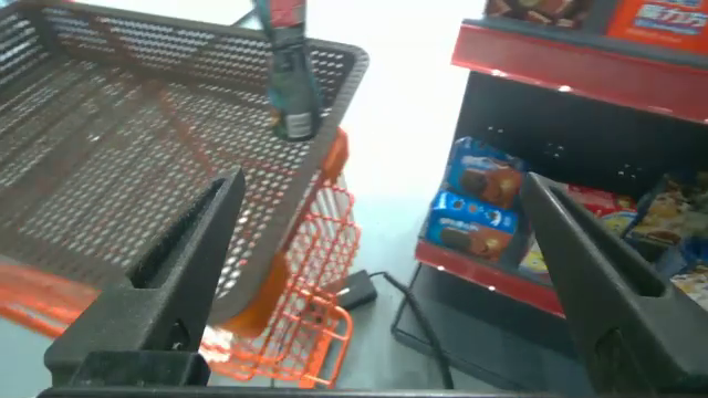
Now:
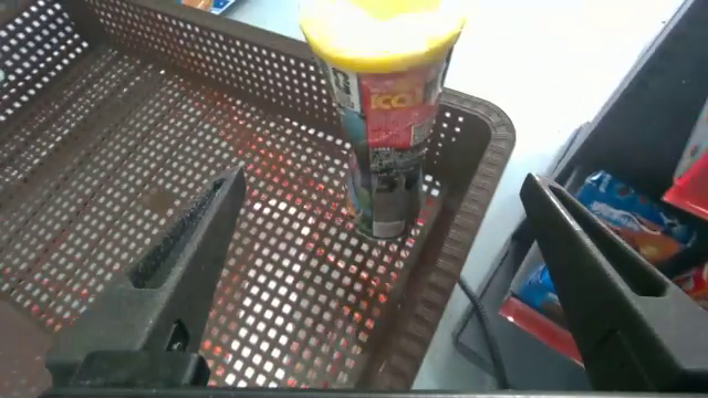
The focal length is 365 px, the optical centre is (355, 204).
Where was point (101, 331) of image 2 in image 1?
on the gripper
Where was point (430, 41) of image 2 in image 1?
out of view
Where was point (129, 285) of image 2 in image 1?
on the gripper
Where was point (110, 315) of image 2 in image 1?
on the gripper
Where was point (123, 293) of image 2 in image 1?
on the gripper
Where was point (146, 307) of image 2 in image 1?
on the gripper
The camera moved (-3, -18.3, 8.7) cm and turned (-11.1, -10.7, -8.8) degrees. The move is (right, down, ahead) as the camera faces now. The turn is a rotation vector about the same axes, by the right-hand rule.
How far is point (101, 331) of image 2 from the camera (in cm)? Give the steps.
In image 1: it moves with the camera, so can't triangulate
Depth ≈ 7.1 cm
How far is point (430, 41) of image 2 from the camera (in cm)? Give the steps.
In image 1: out of view, so can't triangulate
Depth ≈ 13.6 cm
